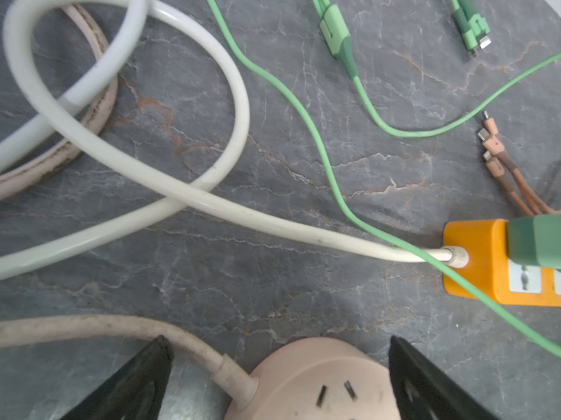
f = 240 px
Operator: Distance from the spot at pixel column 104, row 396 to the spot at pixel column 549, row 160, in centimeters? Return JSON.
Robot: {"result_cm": 36.3}
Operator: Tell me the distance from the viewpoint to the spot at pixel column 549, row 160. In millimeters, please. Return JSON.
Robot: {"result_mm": 230}
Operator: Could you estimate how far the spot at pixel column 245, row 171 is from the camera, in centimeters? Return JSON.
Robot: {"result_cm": 12.6}
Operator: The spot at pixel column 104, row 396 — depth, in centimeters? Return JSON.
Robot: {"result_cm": 6.2}
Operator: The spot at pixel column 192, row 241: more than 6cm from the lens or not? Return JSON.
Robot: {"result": true}
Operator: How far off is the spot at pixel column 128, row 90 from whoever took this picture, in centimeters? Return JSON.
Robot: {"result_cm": 11.1}
